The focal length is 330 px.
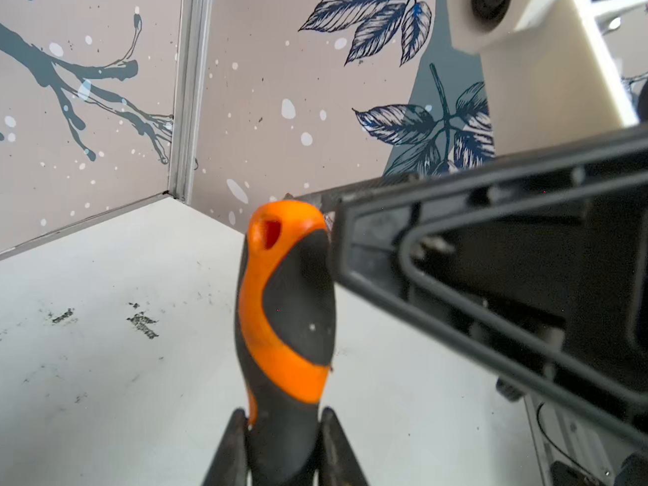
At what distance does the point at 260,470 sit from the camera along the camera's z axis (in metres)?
0.077

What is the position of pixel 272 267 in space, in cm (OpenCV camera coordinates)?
(-1.2, 0.5, 7.6)

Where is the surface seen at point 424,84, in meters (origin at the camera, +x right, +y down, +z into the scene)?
(0.149, -0.226, 0.526)

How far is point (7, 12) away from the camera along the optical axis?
352mm

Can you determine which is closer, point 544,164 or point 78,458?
point 544,164

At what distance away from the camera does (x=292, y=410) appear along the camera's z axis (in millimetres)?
77

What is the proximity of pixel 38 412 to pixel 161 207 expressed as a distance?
421 millimetres

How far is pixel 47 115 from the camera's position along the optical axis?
0.436m

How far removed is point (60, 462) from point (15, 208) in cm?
36.9

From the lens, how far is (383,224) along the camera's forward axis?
0.068m

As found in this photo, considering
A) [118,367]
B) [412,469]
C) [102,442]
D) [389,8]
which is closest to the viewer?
[102,442]

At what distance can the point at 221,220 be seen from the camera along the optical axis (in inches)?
29.75

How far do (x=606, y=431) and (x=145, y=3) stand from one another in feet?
2.280

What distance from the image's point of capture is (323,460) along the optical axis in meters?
0.080

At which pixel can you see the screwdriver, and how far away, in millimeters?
[286,312], 74 millimeters

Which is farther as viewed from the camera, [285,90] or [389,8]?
[285,90]

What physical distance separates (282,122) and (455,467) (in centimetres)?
54.3

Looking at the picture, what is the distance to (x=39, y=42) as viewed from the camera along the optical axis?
0.395 metres
